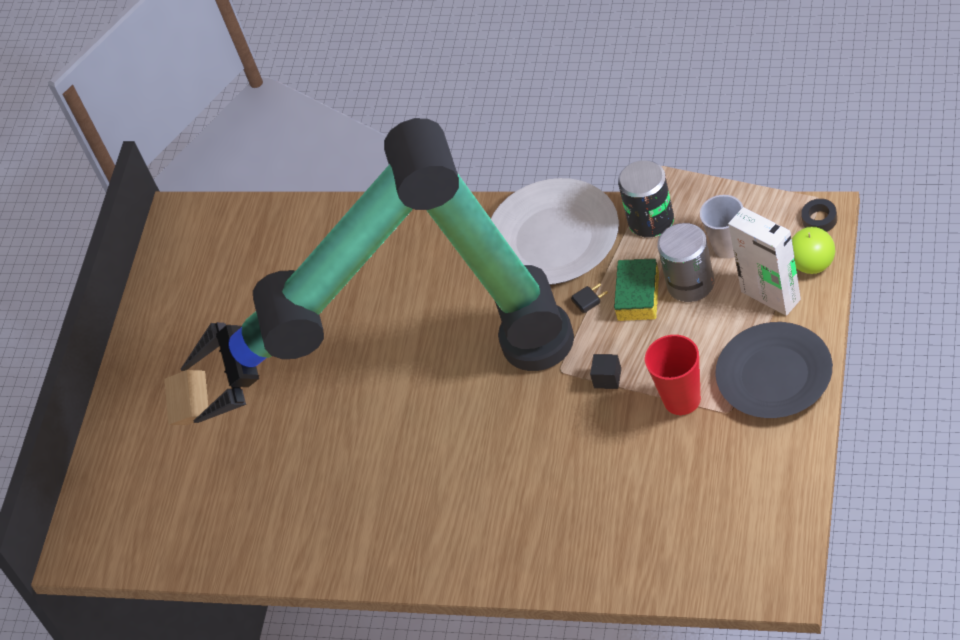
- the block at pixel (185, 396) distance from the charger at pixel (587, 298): 64 cm
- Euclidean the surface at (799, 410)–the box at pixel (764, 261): 23 cm
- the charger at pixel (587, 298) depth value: 347 cm
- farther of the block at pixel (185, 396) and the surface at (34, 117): the surface at (34, 117)
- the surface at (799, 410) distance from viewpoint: 327 cm
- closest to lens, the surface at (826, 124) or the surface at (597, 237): the surface at (597, 237)
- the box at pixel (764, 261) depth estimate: 331 cm
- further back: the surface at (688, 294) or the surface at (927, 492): the surface at (927, 492)
